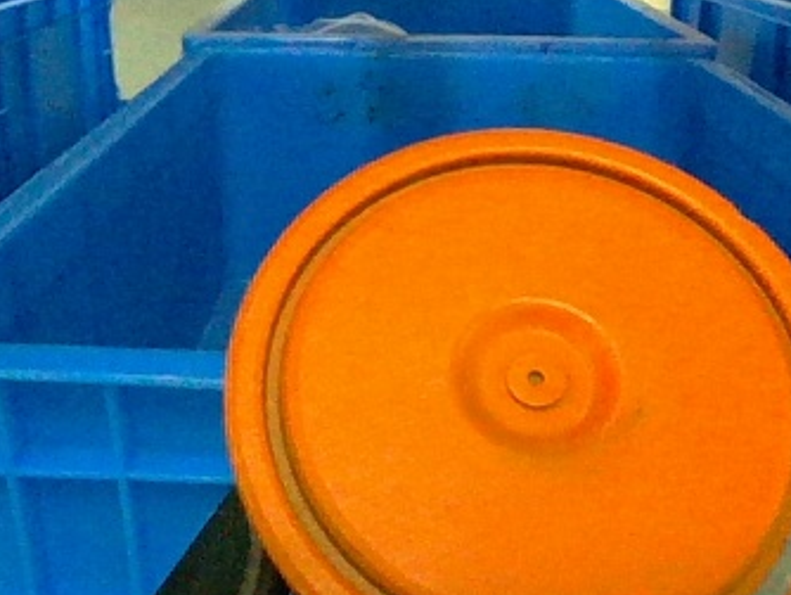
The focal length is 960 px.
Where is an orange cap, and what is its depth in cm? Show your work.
Pixel: (531, 401)
Opposite edges: (253, 282), (785, 548)
Size in pixels = sqrt((785 - 253)^2 + (548 - 282)^2) = 595 px
Real size: about 4.1 cm
Distance = focal length * real size / size in pixels = 960 * 4.1 / 595 = 6.6 cm
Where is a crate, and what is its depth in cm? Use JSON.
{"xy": [427, 96], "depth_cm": 60.4}
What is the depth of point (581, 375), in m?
0.07
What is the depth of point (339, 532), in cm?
6.3
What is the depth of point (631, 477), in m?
0.06
